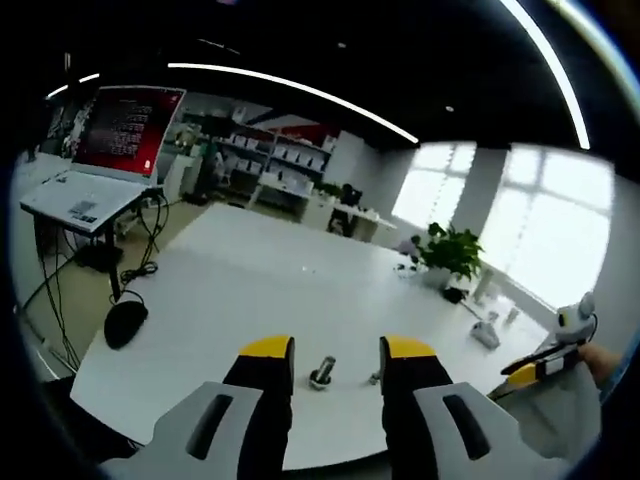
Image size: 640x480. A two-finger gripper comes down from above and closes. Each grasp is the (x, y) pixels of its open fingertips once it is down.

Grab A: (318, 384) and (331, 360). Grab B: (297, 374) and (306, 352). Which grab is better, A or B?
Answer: A

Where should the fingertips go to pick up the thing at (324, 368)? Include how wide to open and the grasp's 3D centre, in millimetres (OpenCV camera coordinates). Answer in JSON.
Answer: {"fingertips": [[313, 366], [334, 377]], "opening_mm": 40, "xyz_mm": [-14, 208, 298]}

